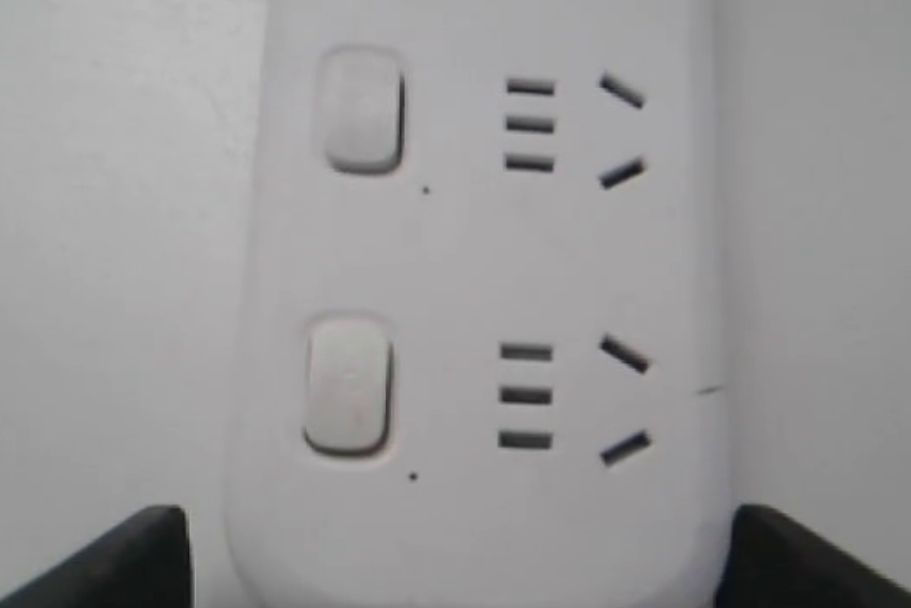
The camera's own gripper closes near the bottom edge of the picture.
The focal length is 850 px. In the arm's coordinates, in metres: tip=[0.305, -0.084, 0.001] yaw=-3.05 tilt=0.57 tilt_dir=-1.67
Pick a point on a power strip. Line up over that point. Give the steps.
Power strip: pixel (481, 443)
Going straight down, the gripper lands at: (464, 601)
Offset right in the picture ≈ 0.001 m
Offset up in the picture ≈ 0.021 m
Picture right, in the arm's axes = (cos(yaw), sin(yaw)) = (cos(-3.05), sin(-3.05)) = (-0.996, -0.091)
Picture up, in the arm's axes = (-sin(yaw), cos(yaw)) = (0.091, -0.996)
Move = offset right × picture right + offset up × picture up = 0.001 × (-0.996, -0.091) + 0.021 × (0.091, -0.996) = (0.001, -0.021) m
Target = tip + move = (0.305, -0.084) + (0.001, -0.021) = (0.306, -0.105) m
Distance to move = √(0.001² + (-0.021)²) = 0.021 m
Lined up already (within 0.02 m)? 0.021 ≥ 0.02, so no
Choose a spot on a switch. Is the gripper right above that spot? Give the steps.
Switch: pixel (362, 78)
Going straight down, the gripper lands at: (464, 601)
Offset right in the picture ≈ -0.016 m
Offset up in the picture ≈ 0.078 m
Picture right, in the arm's axes = (cos(yaw), sin(yaw)) = (cos(-3.05), sin(-3.05)) = (-0.996, -0.091)
Picture up, in the arm's axes = (-sin(yaw), cos(yaw)) = (0.091, -0.996)
Move = offset right × picture right + offset up × picture up = -0.016 × (-0.996, -0.091) + 0.078 × (0.091, -0.996) = (0.023, -0.076) m
Target = tip + move = (0.305, -0.084) + (0.023, -0.076) = (0.328, -0.160) m
Distance to move = √(0.023² + (-0.076)²) = 0.079 m
Lined up (within 0.02 m)? 0.079 ≥ 0.02, so no
